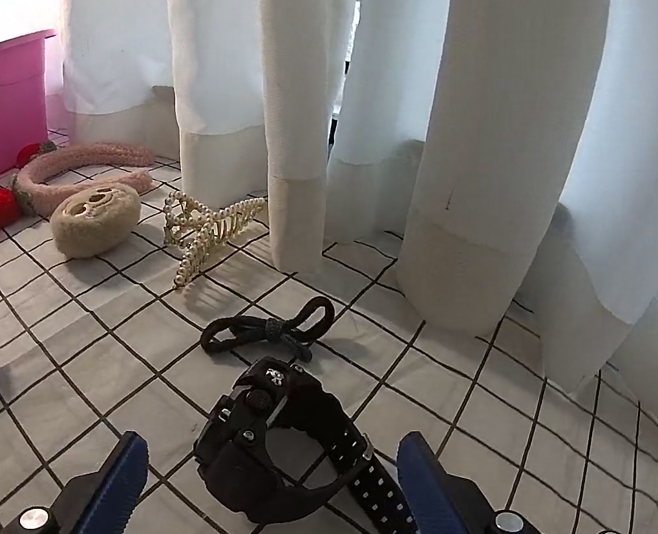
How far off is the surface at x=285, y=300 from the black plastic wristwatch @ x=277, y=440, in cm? About 10.2 cm.
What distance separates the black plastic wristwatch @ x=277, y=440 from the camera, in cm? About 17.4 cm.
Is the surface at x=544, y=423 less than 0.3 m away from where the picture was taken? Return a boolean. True
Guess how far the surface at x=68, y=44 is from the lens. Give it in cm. About 33.8 cm.
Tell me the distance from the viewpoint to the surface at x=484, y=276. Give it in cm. About 22.9 cm.
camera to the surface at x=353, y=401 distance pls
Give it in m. About 0.200 m.
